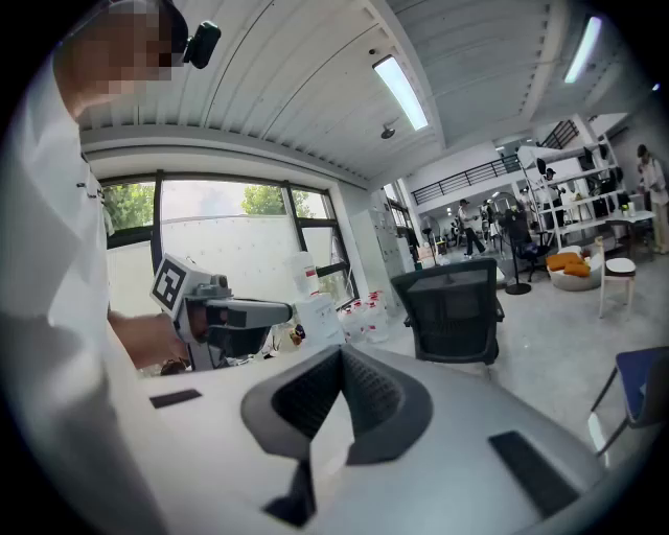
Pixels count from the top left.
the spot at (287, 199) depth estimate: 2.2 metres
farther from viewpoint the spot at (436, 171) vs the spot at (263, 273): the spot at (436, 171)
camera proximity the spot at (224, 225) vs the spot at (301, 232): the spot at (224, 225)
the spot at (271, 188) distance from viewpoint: 2.1 metres
